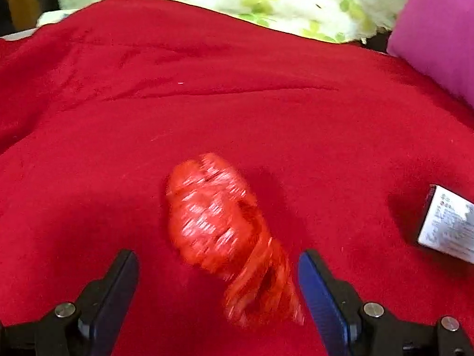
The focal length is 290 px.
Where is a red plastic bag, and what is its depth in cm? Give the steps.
Location: (218, 228)
Endpoints: (199, 266), (268, 228)
Span in pixels = sqrt((268 - 199)**2 + (266 - 228)**2) = 79 px
Real span ~ 4.8 cm
Distance = focal length * real span / span in pixels = 290 * 4.8 / 79 = 17.6 cm
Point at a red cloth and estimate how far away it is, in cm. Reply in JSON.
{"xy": [40, 172], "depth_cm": 24.6}
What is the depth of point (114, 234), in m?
0.20
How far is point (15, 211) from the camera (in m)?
0.21
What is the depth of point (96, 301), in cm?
7.9
